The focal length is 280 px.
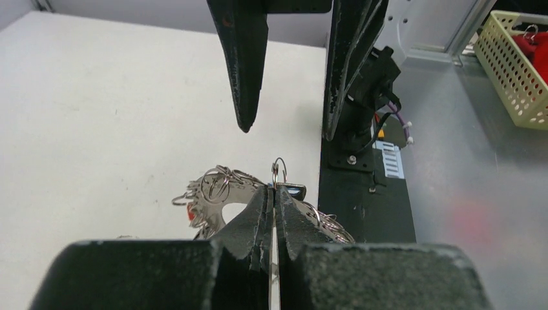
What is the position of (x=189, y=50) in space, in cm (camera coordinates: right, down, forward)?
(-18.2, -22.1, 57.1)

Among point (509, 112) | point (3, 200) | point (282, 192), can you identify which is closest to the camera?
point (282, 192)

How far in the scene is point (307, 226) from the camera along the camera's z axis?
0.294 ft

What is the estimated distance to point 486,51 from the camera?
608mm

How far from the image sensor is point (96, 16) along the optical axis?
686mm

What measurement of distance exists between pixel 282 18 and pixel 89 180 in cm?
51.4

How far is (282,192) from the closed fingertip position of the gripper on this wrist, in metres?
0.02

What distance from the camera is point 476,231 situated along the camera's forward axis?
1.244 feet

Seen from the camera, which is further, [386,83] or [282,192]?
[386,83]

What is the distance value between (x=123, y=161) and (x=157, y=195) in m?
0.08

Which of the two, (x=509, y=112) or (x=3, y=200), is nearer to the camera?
(x=3, y=200)

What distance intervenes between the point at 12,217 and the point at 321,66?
1.834ft

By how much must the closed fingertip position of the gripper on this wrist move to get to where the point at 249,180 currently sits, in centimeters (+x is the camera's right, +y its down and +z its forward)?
(-1.7, -0.4, 3.1)

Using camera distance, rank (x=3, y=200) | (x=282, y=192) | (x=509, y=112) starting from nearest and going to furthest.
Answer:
(x=282, y=192)
(x=3, y=200)
(x=509, y=112)

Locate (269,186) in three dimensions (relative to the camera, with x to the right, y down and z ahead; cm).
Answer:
(-0.4, 1.5, 14.4)

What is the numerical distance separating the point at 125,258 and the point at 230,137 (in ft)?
1.39

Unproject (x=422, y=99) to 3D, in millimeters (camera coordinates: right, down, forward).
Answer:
(284, -114, 547)

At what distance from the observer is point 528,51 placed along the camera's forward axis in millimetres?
522

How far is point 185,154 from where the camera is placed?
0.42 metres

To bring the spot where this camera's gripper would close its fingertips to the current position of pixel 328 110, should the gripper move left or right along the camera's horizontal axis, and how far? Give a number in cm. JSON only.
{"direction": "right", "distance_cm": 2.7}

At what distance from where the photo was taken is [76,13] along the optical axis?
0.69 meters

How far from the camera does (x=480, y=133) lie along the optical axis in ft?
1.64

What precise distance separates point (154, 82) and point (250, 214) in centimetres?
48.8

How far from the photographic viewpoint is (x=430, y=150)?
46.6 centimetres

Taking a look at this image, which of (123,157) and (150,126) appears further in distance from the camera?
(150,126)

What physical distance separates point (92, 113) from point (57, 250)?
229mm

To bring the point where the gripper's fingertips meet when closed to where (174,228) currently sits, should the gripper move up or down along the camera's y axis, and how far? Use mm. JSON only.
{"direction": "down", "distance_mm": 71}
